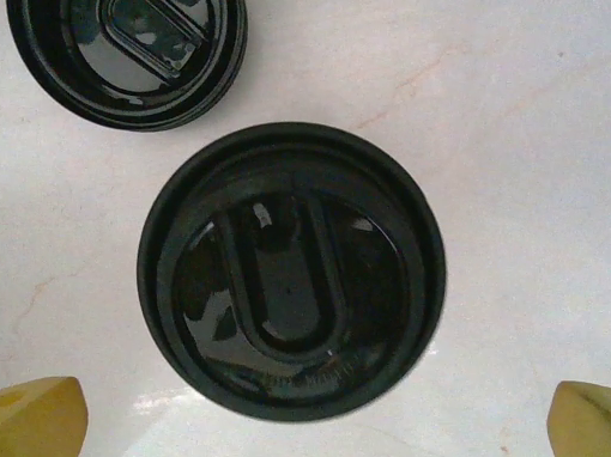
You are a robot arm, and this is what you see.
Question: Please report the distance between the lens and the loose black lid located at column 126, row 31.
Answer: Approx. 7.8 in

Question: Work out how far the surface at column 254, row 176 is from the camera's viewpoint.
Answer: Approx. 4.8 in

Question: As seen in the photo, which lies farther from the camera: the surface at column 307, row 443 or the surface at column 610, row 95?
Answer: The surface at column 307, row 443

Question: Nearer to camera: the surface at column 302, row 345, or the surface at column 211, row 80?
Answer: The surface at column 302, row 345

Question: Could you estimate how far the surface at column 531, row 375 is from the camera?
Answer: Approx. 10.2 in

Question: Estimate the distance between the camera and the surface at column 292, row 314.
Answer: Approx. 5.0 in

